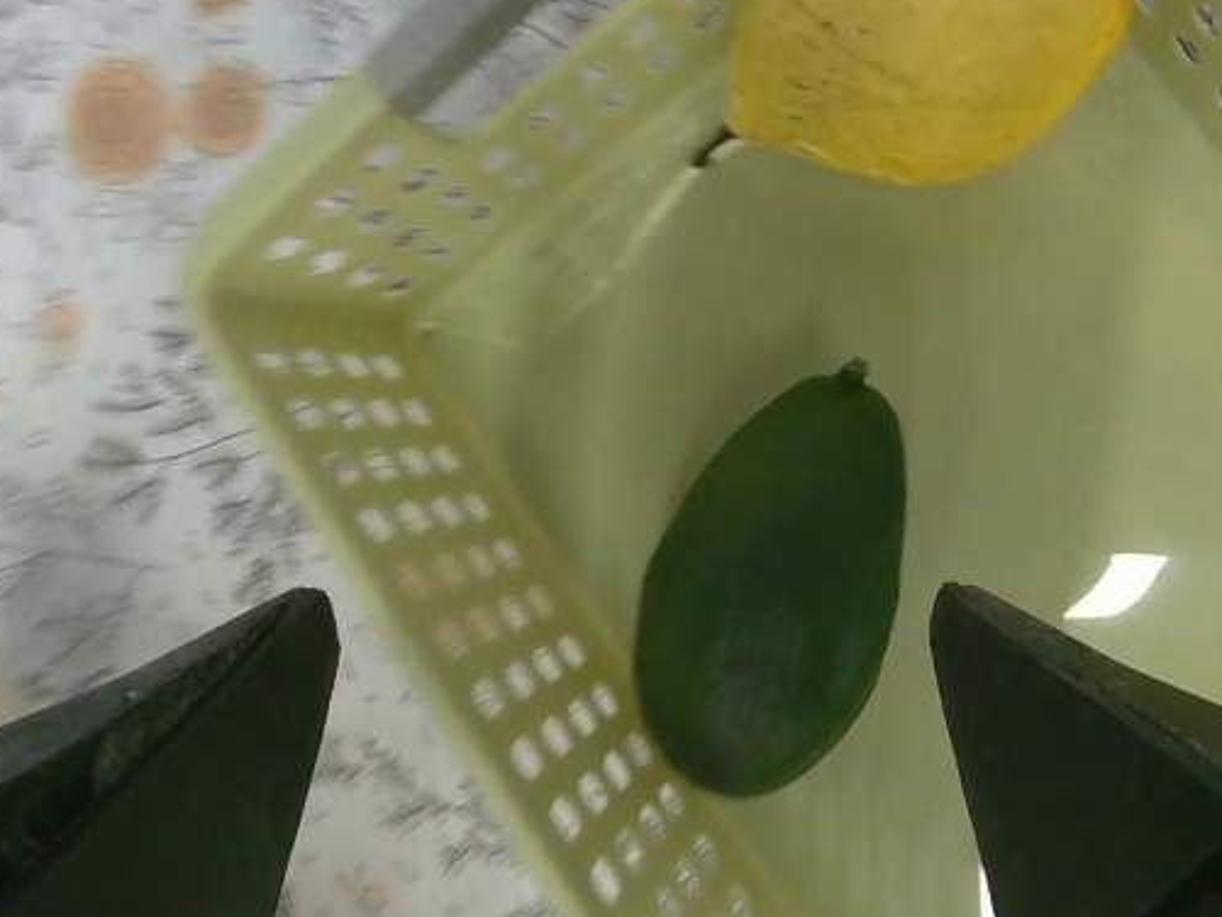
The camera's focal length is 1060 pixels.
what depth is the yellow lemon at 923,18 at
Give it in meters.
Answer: 0.188
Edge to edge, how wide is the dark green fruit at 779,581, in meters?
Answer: 0.053
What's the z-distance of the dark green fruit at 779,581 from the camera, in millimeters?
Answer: 223
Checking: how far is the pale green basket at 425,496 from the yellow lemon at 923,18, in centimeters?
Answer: 14.7
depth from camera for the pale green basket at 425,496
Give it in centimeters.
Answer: 25.0
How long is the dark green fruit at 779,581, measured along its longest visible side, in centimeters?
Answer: 9.4
